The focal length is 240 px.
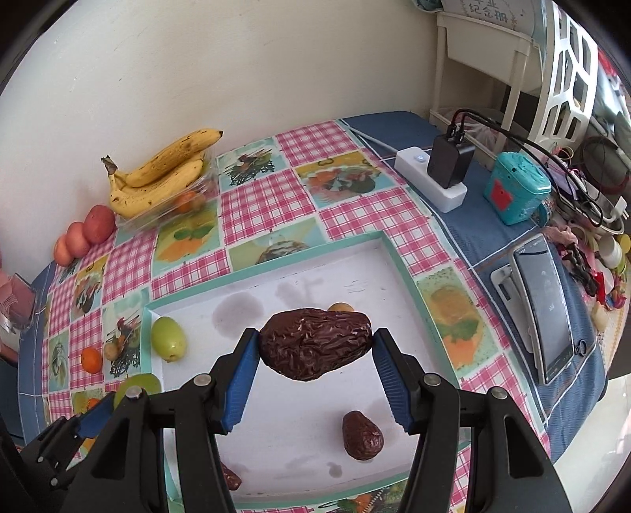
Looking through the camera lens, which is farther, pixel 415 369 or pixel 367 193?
pixel 367 193

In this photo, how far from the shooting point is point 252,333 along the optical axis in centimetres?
10.4

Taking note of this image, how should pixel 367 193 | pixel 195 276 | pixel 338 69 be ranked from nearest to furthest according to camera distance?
pixel 195 276 → pixel 367 193 → pixel 338 69

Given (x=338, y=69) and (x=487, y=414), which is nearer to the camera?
(x=487, y=414)

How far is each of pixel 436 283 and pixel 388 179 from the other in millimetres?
161

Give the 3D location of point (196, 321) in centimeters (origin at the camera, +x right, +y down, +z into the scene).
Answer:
(-13.2, 5.6, 24.5)

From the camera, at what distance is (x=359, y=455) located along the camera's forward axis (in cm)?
14.4

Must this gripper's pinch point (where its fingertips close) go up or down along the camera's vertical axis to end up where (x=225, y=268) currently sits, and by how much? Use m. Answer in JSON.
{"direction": "up", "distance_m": 0.039}

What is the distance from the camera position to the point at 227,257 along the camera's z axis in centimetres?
27.8

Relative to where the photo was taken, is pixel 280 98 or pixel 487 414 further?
pixel 280 98

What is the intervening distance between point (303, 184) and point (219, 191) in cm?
14.1

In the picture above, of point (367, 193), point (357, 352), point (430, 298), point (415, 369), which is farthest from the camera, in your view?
point (367, 193)

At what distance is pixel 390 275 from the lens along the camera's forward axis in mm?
245

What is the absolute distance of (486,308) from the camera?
0.214 m

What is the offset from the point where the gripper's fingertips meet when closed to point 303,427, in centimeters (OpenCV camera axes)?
(-1.0, 10.2, 5.3)

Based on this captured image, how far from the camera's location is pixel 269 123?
0.400 metres

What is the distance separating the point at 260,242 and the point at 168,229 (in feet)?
0.565

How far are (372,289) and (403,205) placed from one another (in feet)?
0.398

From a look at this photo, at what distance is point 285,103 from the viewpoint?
1.235 feet

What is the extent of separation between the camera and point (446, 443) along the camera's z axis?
4.4 cm

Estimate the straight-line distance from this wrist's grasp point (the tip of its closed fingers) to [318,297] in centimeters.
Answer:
11.5

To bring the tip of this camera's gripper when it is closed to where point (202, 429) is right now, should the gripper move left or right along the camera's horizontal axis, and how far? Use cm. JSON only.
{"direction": "left", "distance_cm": 3.1}

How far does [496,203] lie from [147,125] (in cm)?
59.5

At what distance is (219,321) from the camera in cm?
24.2

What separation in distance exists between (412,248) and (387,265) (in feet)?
0.137

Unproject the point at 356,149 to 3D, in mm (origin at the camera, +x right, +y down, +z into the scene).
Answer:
(71, -205, 367)

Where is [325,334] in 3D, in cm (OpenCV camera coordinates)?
(0.4, 2.7, 9.9)
